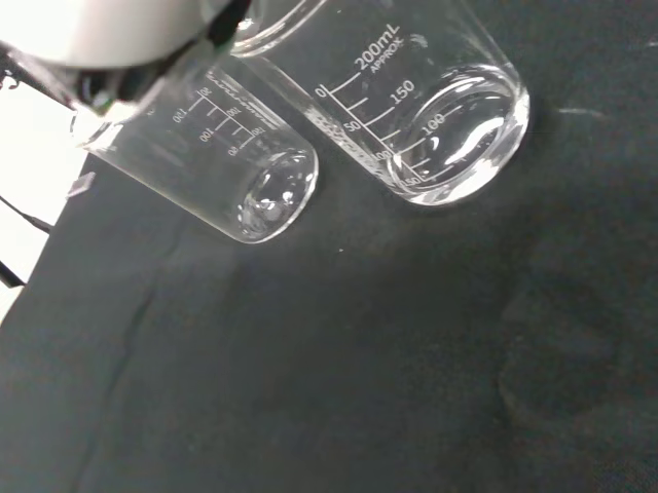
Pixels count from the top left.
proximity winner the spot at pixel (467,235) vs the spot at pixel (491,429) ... The spot at pixel (491,429)
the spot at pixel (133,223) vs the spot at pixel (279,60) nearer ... The spot at pixel (279,60)
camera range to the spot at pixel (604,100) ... 207 mm
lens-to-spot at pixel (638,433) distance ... 152 mm
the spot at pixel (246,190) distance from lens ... 337 mm
